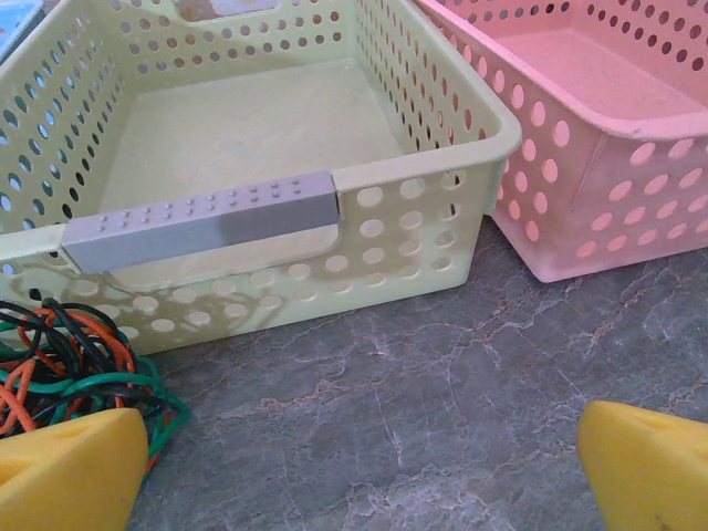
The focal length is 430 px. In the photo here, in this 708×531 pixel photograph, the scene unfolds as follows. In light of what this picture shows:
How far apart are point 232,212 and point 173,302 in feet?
0.192

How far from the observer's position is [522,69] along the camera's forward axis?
15.7 cm

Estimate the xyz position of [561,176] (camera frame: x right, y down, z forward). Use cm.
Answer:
(7.4, -3.1, 15.6)

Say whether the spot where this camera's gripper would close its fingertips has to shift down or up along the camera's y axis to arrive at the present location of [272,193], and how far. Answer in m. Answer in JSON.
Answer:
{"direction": "up", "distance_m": 0.055}

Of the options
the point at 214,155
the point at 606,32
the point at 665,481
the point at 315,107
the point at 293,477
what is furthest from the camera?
the point at 606,32

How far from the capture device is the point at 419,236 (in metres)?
0.162

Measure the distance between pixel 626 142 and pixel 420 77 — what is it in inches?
4.62

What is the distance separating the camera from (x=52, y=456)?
70 mm

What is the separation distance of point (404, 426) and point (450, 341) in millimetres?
42

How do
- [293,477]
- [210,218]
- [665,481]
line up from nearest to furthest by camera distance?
[665,481] → [210,218] → [293,477]

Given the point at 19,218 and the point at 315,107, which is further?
the point at 315,107

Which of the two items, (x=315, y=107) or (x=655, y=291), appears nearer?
(x=655, y=291)

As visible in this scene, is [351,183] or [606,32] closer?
[351,183]

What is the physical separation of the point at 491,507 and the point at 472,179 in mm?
107

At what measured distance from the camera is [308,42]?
370 millimetres

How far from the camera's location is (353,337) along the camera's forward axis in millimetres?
189

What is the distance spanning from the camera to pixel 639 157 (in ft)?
0.458

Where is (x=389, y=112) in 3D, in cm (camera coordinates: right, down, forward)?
(2.2, -10.5, 30.2)

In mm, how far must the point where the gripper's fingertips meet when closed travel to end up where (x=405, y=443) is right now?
72

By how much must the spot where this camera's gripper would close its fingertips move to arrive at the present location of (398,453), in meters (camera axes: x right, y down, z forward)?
(0.014, 0.033, 0.061)

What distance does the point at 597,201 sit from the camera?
0.509 ft

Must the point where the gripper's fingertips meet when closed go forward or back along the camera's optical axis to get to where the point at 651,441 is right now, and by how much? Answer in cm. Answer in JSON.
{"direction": "back", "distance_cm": 2.1}

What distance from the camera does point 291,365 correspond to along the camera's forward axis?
0.182 meters

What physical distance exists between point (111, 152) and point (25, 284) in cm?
19.5

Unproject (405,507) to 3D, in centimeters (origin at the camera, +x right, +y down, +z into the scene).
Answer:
(1.6, 8.1, 14.2)

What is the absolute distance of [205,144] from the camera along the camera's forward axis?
0.991ft

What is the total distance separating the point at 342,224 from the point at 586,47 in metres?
0.342
